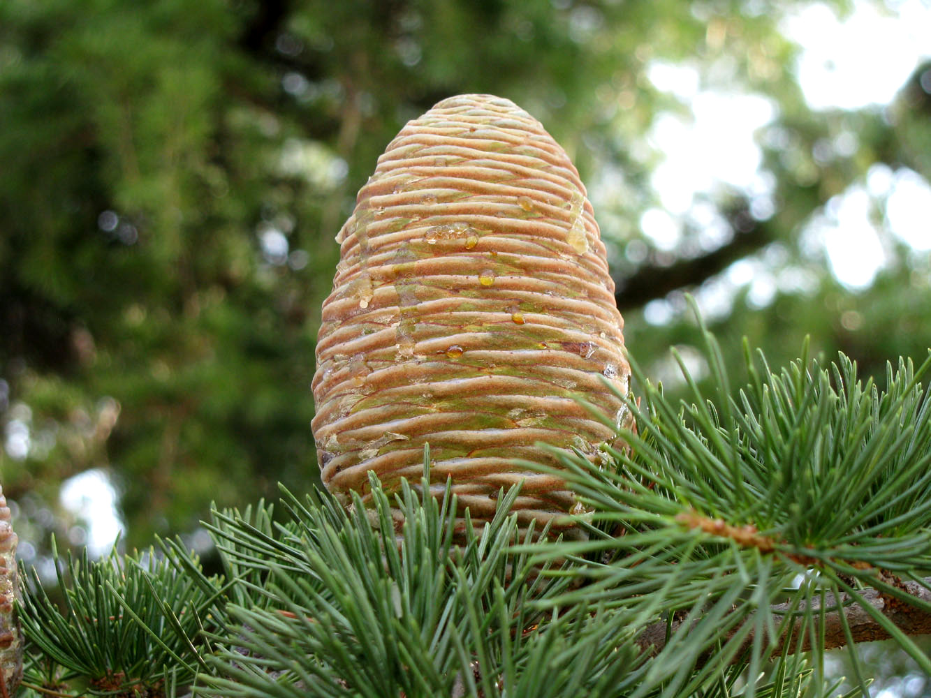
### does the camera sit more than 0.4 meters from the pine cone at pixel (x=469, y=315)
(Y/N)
N

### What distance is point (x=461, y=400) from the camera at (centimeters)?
24.0 centimeters

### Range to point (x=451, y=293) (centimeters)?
24.2 centimeters

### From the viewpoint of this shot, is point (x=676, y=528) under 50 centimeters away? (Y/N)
Y

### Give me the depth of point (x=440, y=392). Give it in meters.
0.239 meters

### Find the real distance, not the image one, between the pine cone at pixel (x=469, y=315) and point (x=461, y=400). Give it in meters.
0.016 meters

